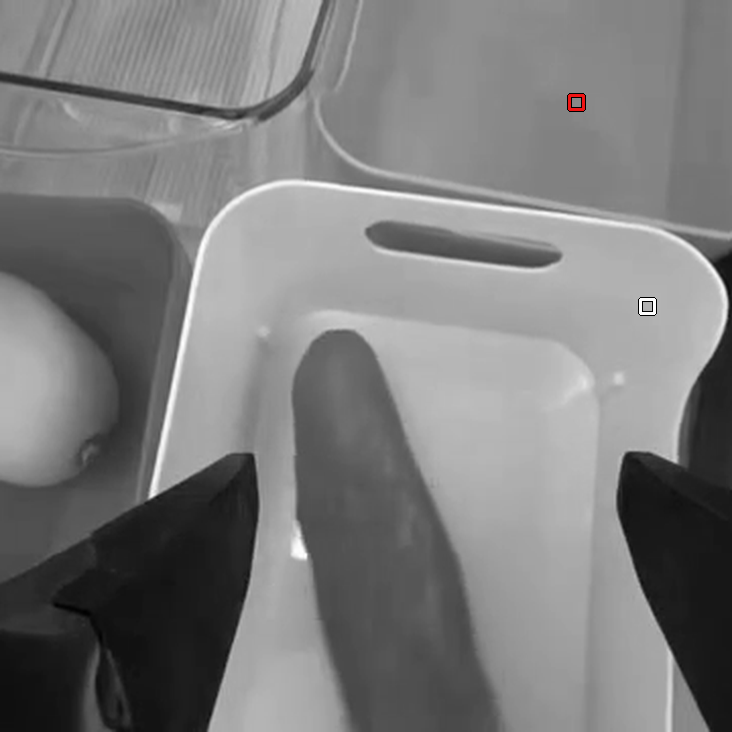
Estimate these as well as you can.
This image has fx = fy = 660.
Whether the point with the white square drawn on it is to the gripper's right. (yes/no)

Yes

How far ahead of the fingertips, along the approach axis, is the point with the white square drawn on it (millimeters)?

Approx. 91 mm

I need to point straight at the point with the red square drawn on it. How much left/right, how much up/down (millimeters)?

71 mm right; 68 mm up

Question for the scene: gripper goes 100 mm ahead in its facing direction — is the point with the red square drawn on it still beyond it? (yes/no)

Yes

